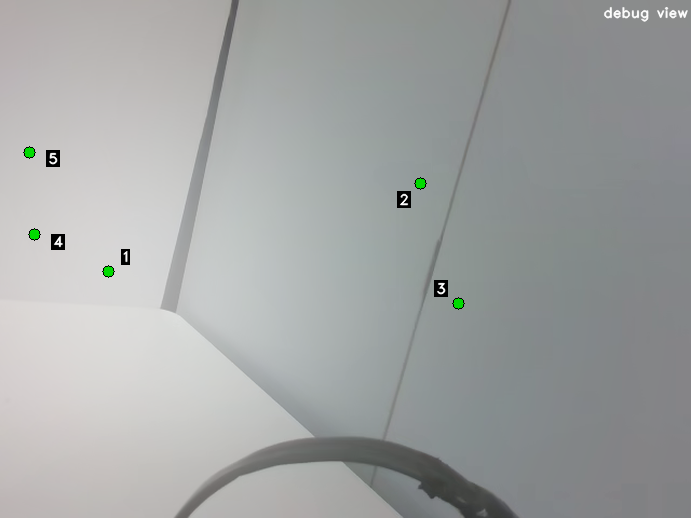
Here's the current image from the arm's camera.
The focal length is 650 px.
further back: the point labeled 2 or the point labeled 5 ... point labeled 5
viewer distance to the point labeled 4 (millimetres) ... 692
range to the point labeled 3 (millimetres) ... 434
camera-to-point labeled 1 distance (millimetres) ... 756
